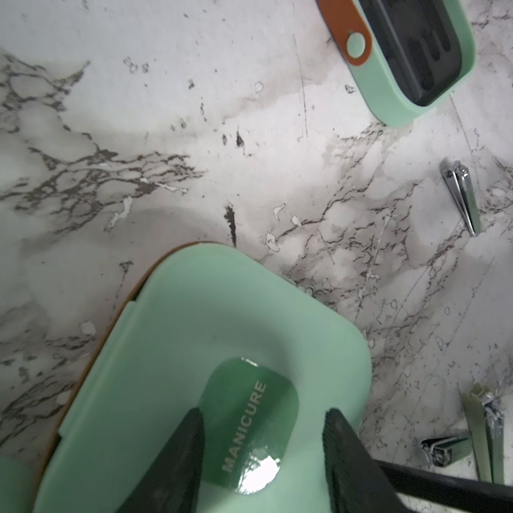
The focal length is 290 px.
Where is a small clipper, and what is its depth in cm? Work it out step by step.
Pixel: (455, 173)
Endpoints: (451, 163), (481, 228)
Size in pixels = sqrt((481 - 451)^2 + (228 - 163)^2) = 72 px
Actual size ≈ 4.8 cm
Distance = focal length * actual size / size in pixels = 290 * 4.8 / 72 = 19.3 cm
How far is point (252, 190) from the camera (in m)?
0.123
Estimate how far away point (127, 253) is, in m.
0.102
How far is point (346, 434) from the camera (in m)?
0.080
